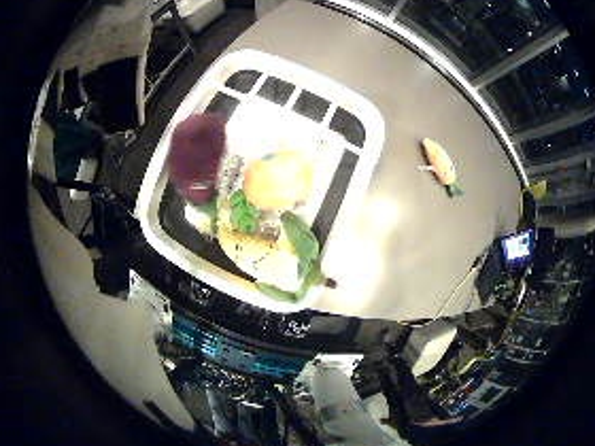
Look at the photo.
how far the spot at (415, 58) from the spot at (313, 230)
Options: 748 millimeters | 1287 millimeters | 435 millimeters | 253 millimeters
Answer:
748 millimeters
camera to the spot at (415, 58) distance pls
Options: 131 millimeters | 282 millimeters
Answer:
282 millimeters
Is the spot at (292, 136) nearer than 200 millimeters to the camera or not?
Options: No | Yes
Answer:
No
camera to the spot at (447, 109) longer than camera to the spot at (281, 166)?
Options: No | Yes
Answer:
Yes
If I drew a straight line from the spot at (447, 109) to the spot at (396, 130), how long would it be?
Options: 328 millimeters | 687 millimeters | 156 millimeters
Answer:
328 millimeters
